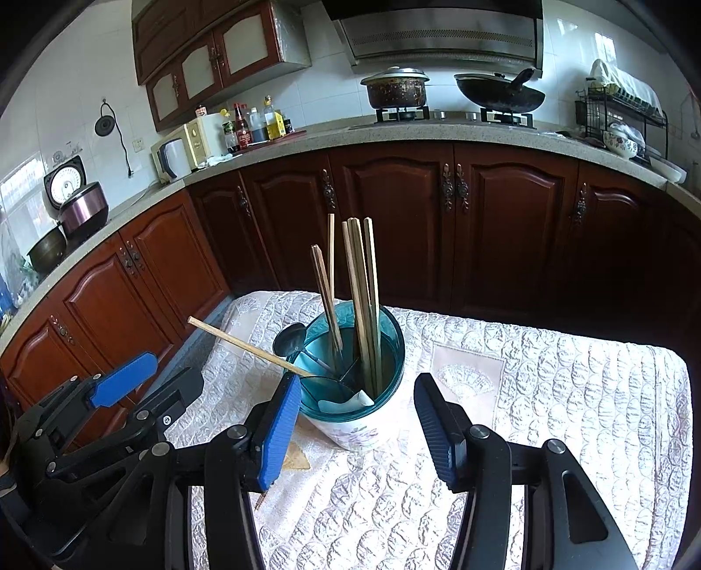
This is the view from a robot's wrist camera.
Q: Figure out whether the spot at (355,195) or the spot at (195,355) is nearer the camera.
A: The spot at (355,195).
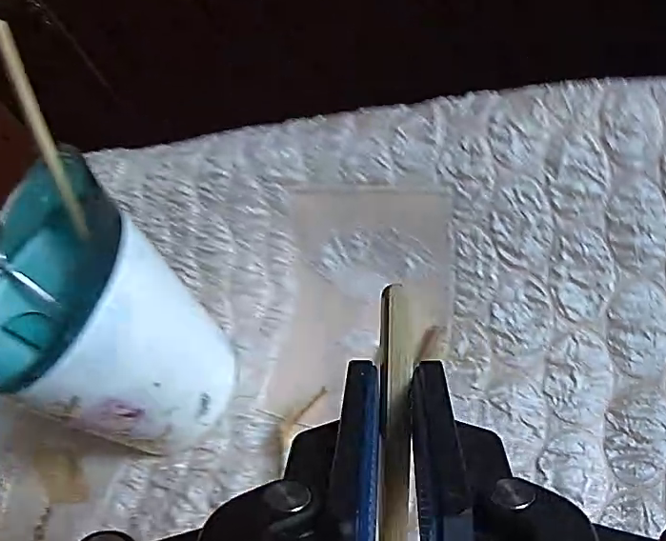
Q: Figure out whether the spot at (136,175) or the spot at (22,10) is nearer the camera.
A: The spot at (136,175).
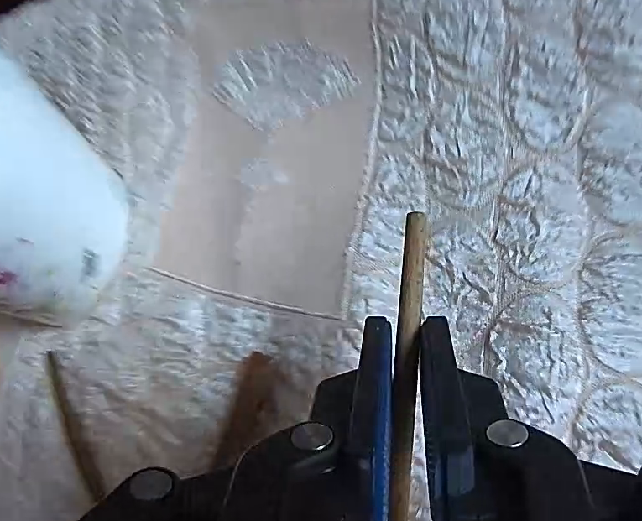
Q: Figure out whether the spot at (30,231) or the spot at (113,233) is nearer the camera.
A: The spot at (30,231).
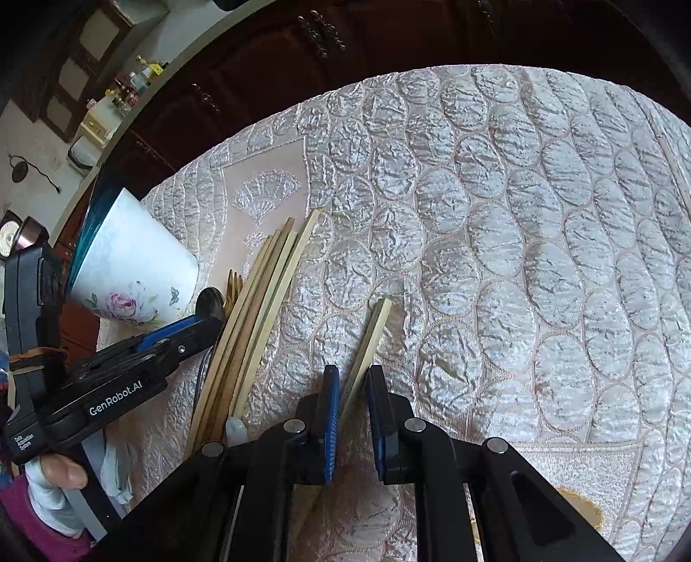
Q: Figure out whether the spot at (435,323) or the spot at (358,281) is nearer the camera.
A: The spot at (435,323).
